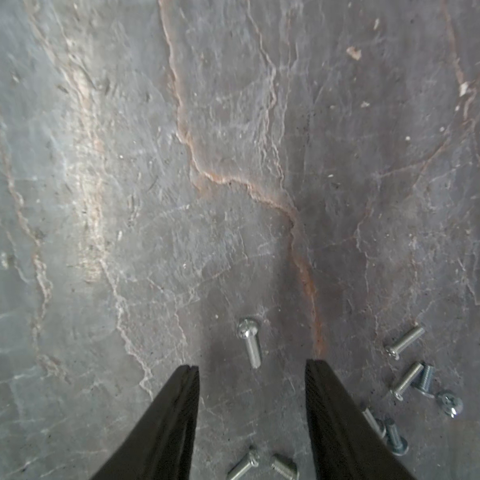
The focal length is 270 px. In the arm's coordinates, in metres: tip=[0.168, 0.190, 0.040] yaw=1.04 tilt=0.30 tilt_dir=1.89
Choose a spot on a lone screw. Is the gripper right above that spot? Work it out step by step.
Lone screw: at (251, 343)
Going straight down, the gripper lands at: (240, 329)
Gap right in the picture: about 0.006 m
Gap up in the picture: about -0.008 m
Picture right, in the arm's axes = (cos(yaw), sin(yaw)) = (cos(1.04), sin(1.04)) = (0.506, 0.862)
Picture up, in the arm's axes = (-sin(yaw), cos(yaw)) = (-0.862, 0.506)
Move = gap right * picture right + gap up * picture up = 0.006 * (0.506, 0.862) + (-0.008) * (-0.862, 0.506) = (0.010, 0.001) m
New position = tip + move = (0.168, 0.190) + (0.010, 0.001) = (0.178, 0.191) m
Distance to move = sqrt(0.010^2 + 0.001^2) = 0.010 m
Lined up (within 0.02 m)? 0.010 < 0.02, so yes
